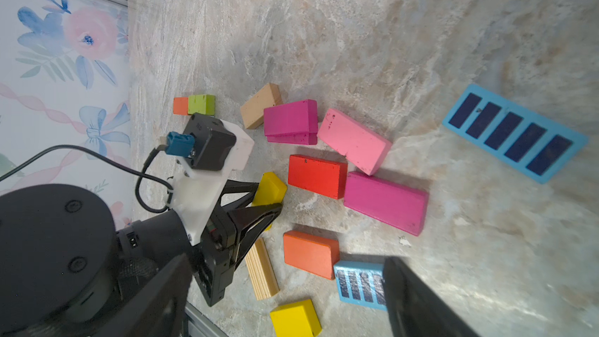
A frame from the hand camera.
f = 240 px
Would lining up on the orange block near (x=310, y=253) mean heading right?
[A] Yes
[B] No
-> [A]
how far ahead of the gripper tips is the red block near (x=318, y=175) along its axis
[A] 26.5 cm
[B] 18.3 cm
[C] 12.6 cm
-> [C]
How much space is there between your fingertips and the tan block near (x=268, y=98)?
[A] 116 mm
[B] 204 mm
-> [B]
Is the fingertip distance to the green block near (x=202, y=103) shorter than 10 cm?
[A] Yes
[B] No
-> [B]
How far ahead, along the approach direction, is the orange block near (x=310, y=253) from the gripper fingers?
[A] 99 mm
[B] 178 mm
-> [A]
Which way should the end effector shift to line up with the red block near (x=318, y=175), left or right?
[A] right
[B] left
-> [A]
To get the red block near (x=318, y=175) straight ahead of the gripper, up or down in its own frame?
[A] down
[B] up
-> [A]
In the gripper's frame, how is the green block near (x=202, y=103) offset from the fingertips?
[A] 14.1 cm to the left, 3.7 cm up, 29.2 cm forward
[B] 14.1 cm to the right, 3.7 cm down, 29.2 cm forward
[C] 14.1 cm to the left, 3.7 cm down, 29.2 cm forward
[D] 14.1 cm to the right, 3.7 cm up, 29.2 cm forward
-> [C]
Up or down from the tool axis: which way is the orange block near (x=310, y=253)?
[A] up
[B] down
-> [B]
